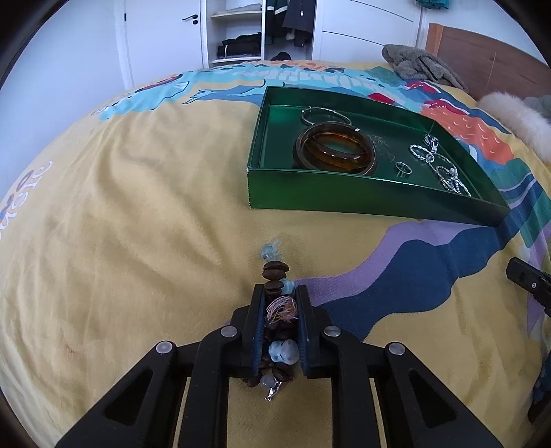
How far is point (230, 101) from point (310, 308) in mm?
323

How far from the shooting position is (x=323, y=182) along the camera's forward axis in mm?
131

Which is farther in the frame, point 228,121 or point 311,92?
point 311,92

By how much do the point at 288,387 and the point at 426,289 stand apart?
0.346 feet

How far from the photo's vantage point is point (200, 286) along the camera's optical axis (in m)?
0.118

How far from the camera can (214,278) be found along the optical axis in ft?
0.395

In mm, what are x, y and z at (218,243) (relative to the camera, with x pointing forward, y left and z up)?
(135, 41, -6)

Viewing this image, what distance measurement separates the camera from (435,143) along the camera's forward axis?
0.773 ft

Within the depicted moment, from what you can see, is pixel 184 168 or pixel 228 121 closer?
pixel 184 168

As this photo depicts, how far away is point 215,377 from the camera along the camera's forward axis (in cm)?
5.2

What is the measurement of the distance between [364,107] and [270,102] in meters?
0.146

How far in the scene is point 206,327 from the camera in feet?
0.342

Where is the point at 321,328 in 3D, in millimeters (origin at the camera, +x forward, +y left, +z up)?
(81, -17, -39)

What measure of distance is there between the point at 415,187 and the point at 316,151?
96 mm

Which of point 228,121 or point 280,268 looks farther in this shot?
point 228,121

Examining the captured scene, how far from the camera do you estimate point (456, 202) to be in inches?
5.37

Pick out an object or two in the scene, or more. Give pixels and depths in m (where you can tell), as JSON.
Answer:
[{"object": "open wardrobe", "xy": [241, 31]}, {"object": "white fluffy cushion", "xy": [516, 121]}, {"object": "green tray", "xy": [309, 193], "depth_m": 0.138}, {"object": "silver bangle", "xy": [323, 115]}, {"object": "colourful bedspread", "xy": [121, 207], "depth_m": 0.150}, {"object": "grey towel", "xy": [424, 63]}]

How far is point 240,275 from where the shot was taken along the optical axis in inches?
4.80
